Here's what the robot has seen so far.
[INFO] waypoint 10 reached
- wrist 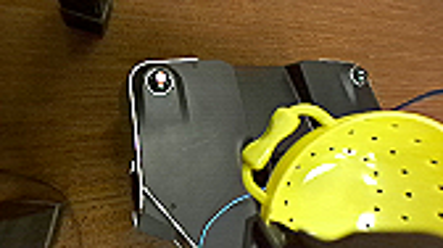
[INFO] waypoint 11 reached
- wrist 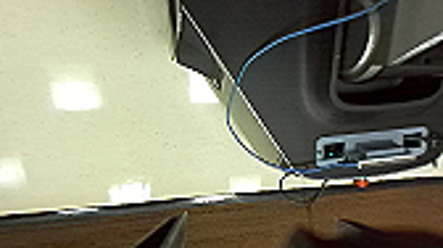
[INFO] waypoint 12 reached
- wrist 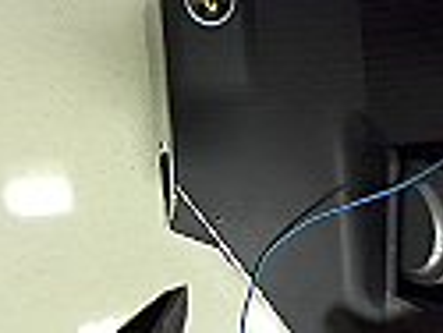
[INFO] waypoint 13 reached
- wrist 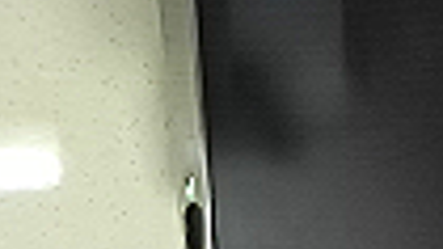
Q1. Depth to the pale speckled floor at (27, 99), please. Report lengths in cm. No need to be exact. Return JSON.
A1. {"estimate_cm": 49}

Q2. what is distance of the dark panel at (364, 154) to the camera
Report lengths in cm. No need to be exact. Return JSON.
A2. {"estimate_cm": 24}

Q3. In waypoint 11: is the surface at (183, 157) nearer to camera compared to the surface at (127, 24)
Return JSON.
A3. {"estimate": false}

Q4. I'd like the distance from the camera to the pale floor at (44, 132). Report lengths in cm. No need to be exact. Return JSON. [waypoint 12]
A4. {"estimate_cm": 60}

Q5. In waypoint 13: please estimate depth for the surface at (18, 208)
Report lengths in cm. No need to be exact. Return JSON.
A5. {"estimate_cm": 51}

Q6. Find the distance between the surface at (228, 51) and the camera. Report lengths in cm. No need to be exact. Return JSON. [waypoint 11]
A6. {"estimate_cm": 36}

